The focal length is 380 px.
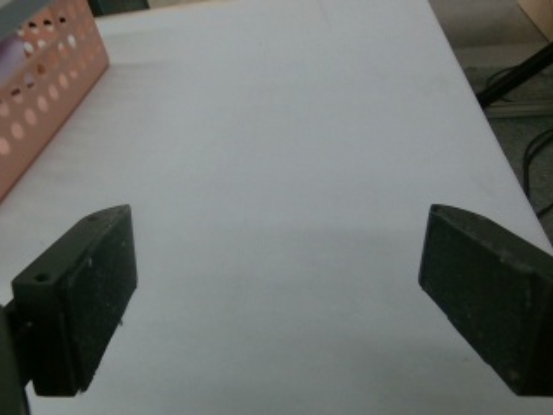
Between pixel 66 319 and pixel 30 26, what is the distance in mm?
341

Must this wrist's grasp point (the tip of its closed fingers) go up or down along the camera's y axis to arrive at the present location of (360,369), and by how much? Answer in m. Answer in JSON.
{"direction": "down", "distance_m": 0.045}

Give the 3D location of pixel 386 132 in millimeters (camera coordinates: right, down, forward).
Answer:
(57, -39, 201)

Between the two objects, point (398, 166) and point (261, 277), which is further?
point (398, 166)

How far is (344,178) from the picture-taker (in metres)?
0.182

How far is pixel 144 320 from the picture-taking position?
0.469 ft

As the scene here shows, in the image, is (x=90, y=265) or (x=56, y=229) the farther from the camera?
(x=56, y=229)

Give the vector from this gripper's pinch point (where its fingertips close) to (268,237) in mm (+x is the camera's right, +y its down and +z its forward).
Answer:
(-4, 7, 50)

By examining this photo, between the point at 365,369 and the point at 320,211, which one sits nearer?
the point at 365,369

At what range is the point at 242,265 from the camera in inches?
6.09

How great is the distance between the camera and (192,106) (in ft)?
0.827

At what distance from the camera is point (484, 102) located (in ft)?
4.196

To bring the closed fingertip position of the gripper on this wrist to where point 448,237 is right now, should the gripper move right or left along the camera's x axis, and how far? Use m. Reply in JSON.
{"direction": "right", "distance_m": 0.038}

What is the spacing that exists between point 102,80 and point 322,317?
27.3 cm

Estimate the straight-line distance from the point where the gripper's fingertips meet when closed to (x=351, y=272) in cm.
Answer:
4.7

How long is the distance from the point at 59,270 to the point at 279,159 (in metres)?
0.145

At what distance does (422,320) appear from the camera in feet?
0.422

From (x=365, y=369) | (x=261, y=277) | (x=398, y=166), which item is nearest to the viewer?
(x=365, y=369)

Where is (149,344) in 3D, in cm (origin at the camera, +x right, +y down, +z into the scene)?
(-4.7, 5.1, 13.6)

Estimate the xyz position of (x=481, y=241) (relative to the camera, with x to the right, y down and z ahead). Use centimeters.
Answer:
(4.1, 0.7, 7.9)

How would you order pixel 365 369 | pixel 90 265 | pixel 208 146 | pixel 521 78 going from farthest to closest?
1. pixel 521 78
2. pixel 208 146
3. pixel 365 369
4. pixel 90 265

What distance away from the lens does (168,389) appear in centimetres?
12.3

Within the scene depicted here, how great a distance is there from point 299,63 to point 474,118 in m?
0.125

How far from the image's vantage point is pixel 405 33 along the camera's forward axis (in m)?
0.276

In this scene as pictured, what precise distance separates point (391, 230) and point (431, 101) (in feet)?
0.321

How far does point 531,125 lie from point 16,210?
1.405 metres

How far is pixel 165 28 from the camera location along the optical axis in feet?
1.209
